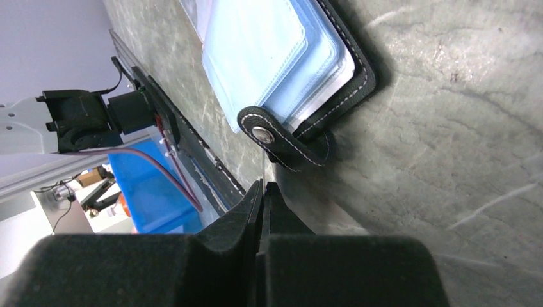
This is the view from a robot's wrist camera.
Checking: how far is the surface at 219,94 from my camera right now, in inches? -> 6.6 inches
Can you tell me whether the surface at 457,226 or the surface at 248,152 is closer to the camera? -> The surface at 457,226
How far away does the surface at 294,32 sit from the point where this was shot, in inches? -> 3.7 inches
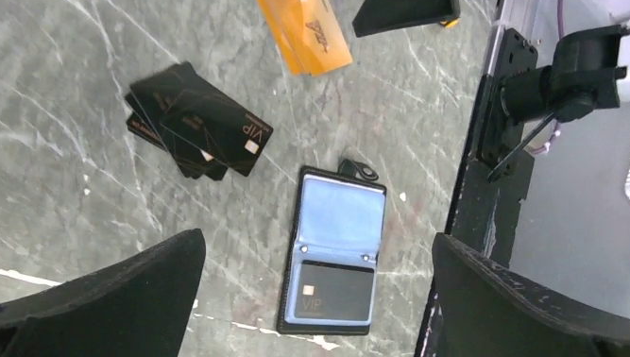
Checking: how far is the surface at 328,211 from my camera right now, in inches? -> 15.7 inches
Can you tell me whether the surface at 316,55 or the surface at 517,195 is closer to the camera? -> The surface at 316,55
How far away does the surface at 190,82 sit from the point where this was shot, in inches? -> 13.8 inches
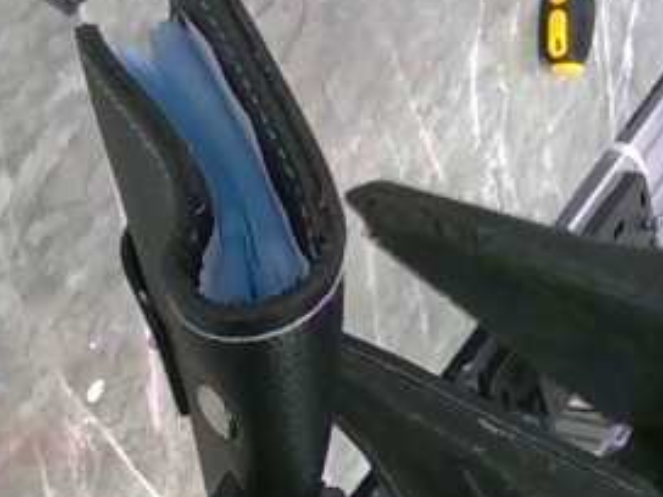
Checking: how far is the surface at 37,210 from my camera right now, in inches? -> 13.0 inches
Can you tell me whether the surface at 510,103 or the surface at 227,37 is closer to the camera? -> The surface at 227,37
How far away does the surface at 235,313 sit from the point where this was shot, in inches? -> 4.0 inches
